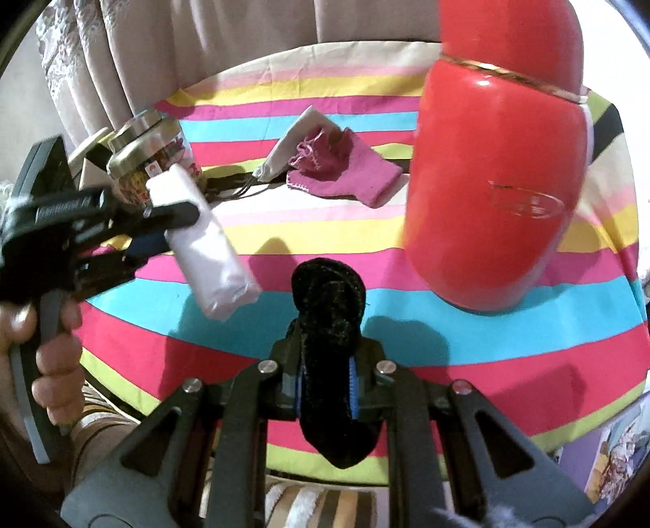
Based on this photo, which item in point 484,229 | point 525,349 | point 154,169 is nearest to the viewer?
point 484,229

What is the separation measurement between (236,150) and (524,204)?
0.479 m

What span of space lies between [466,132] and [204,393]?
0.151 m

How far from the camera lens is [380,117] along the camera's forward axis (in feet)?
1.404

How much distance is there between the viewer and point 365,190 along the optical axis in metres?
0.274

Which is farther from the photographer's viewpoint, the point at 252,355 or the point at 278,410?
the point at 252,355

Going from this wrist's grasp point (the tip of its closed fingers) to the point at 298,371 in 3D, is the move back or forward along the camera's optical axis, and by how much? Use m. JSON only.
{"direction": "back", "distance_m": 0.051}

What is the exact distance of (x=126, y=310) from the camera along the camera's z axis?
0.784 feet

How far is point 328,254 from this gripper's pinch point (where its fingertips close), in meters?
0.115

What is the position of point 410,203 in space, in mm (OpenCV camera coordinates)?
(61, -37, 177)

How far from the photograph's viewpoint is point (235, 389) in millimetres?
64

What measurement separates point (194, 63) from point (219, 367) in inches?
24.81

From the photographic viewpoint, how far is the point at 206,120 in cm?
46.9

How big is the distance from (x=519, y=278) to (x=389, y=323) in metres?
0.103

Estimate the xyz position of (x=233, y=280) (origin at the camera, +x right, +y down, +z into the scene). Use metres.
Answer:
(-0.055, 0.016, 0.137)

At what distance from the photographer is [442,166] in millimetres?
120

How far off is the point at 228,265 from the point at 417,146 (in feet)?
0.458

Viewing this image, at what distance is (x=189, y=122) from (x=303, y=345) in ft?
1.974

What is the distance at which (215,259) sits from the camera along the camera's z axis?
0.463 ft

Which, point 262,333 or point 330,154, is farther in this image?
point 330,154

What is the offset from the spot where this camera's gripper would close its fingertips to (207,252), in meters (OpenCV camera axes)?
(-0.076, -0.037, 0.013)

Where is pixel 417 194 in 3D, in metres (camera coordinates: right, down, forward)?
(0.060, -0.040, 0.159)

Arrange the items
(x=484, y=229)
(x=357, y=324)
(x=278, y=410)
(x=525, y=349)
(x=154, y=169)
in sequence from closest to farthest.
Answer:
(x=278, y=410) → (x=357, y=324) → (x=484, y=229) → (x=525, y=349) → (x=154, y=169)

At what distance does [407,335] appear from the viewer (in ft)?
0.570

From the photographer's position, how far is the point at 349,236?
0.249m

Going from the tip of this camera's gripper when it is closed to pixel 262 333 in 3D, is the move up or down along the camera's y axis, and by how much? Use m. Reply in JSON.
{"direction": "down", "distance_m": 0.030}

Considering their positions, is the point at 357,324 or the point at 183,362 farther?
the point at 183,362
